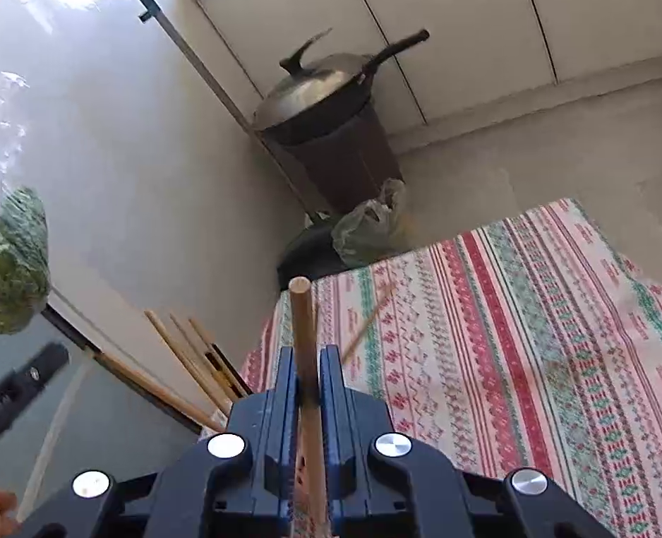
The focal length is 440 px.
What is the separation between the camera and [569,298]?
1.353 feet

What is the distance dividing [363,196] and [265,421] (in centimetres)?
100.6

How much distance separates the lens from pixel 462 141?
3.886ft

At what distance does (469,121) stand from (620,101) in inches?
18.25

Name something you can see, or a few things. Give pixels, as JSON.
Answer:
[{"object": "single chopstick", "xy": [303, 339]}]

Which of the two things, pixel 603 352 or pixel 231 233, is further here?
pixel 231 233

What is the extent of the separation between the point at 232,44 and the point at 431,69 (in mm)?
546

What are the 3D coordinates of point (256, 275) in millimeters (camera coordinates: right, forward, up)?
(-172, 1000, -16)

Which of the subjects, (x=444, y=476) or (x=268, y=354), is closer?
(x=444, y=476)

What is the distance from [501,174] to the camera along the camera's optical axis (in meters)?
1.02

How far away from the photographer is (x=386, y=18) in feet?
3.15

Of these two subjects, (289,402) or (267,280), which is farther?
(267,280)

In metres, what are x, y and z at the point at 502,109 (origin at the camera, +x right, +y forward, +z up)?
(0.489, 1.102, 0.443)

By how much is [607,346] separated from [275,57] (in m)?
1.06

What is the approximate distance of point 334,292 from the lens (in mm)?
606

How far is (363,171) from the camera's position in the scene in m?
1.01

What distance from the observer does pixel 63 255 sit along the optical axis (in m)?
0.45

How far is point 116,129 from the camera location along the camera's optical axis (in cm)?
69.4
